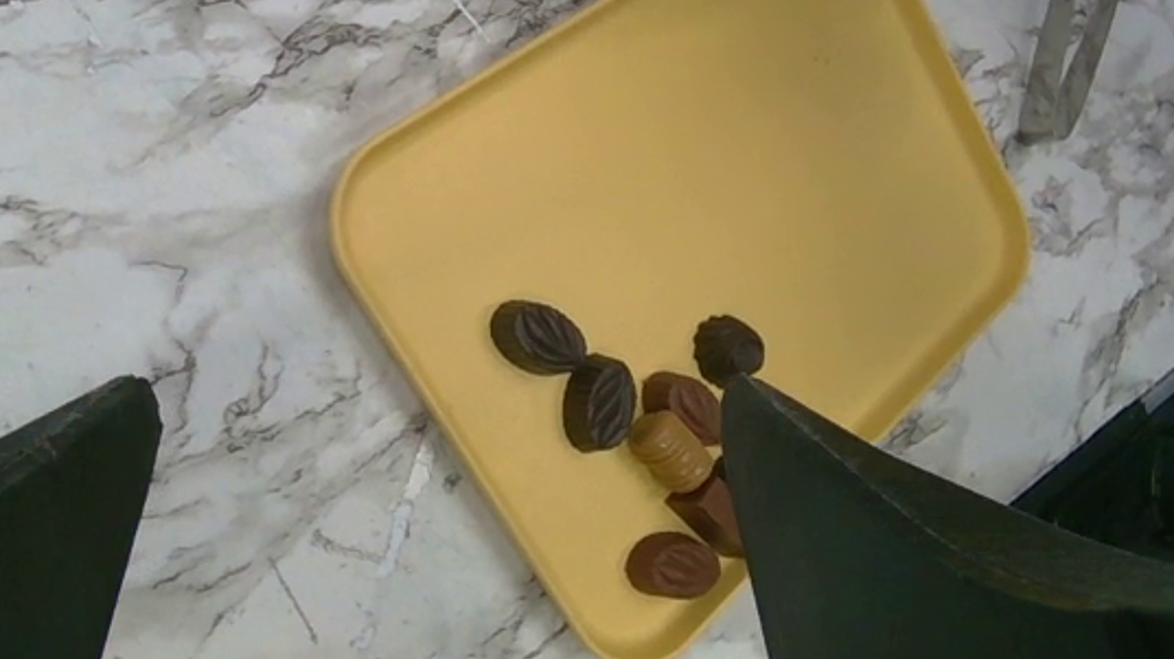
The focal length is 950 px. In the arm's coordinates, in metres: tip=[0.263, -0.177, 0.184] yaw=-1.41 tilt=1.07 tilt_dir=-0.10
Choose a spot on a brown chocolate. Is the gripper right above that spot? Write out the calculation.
Brown chocolate: pixel (599, 392)
Going straight down, the gripper lands at: (225, 403)
Error right in the image ~ 0.129 m
Error up in the image ~ 0.003 m
Image right, in the arm's axes = (cos(yaw), sin(yaw)) = (cos(-1.41), sin(-1.41)) = (0.160, -0.987)
Image up, in the arm's axes = (-sin(yaw), cos(yaw)) = (0.987, 0.160)
Move = error right * image right + error up * image up = 0.129 * (0.160, -0.987) + 0.003 * (0.987, 0.160) = (0.024, -0.127) m
Goal = tip + move = (0.263, -0.177) + (0.024, -0.127) = (0.287, -0.304) m
Distance to move = sqrt(0.024**2 + (-0.127)**2) = 0.129 m
Lined up (within 0.02 m)? 0.129 >= 0.02, so no
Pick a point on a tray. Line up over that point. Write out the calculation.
Tray: pixel (721, 156)
Going straight down, the gripper lands at: (225, 403)
Error right in the image ~ 0.198 m
Error up in the image ~ 0.101 m
Image right, in the arm's axes = (cos(yaw), sin(yaw)) = (cos(-1.41), sin(-1.41)) = (0.160, -0.987)
Image up, in the arm's axes = (-sin(yaw), cos(yaw)) = (0.987, 0.160)
Move = error right * image right + error up * image up = 0.198 * (0.160, -0.987) + 0.101 * (0.987, 0.160) = (0.131, -0.179) m
Goal = tip + move = (0.263, -0.177) + (0.131, -0.179) = (0.394, -0.356) m
Distance to move = sqrt(0.131**2 + (-0.179)**2) = 0.222 m
Already lined up (within 0.02 m)? 0.222 >= 0.02, so no
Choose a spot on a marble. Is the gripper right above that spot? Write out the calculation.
Marble: pixel (5, 3)
Going straight down, the gripper lands at: (225, 403)
Error right in the image ~ -0.071 m
Error up in the image ~ 0.119 m
Image right, in the arm's axes = (cos(yaw), sin(yaw)) = (cos(-1.41), sin(-1.41)) = (0.160, -0.987)
Image up, in the arm's axes = (-sin(yaw), cos(yaw)) = (0.987, 0.160)
Move = error right * image right + error up * image up = -0.071 * (0.160, -0.987) + 0.119 * (0.987, 0.160) = (0.106, 0.089) m
Goal = tip + move = (0.263, -0.177) + (0.106, 0.089) = (0.369, -0.088) m
Distance to move = sqrt(0.106**2 + 0.089**2) = 0.138 m
Lined up (within 0.02 m)? 0.138 >= 0.02, so no
